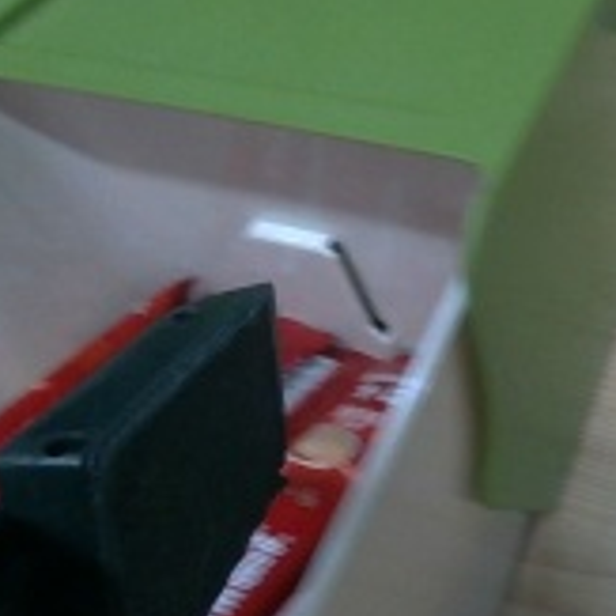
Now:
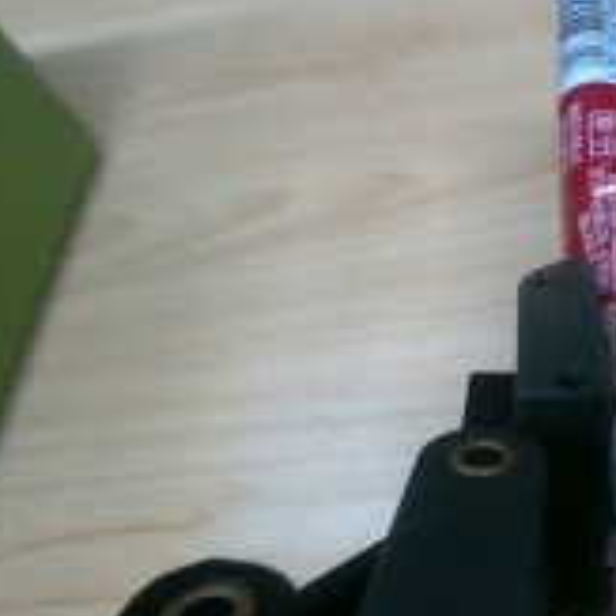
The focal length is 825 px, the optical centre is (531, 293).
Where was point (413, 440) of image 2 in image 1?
out of view
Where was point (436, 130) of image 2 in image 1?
out of view
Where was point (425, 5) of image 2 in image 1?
out of view
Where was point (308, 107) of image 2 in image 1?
out of view
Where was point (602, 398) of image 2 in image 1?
on the gripper
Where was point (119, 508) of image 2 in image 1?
out of view
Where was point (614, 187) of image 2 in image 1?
out of view
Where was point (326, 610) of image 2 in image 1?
on the gripper
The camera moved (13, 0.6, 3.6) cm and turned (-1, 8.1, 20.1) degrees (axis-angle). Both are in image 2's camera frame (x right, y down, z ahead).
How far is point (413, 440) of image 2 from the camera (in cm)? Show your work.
In image 1: out of view, so can't triangulate
Estimated depth ~ 18.4 cm
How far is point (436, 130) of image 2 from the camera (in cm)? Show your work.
In image 1: out of view, so can't triangulate
Estimated depth ~ 24.0 cm
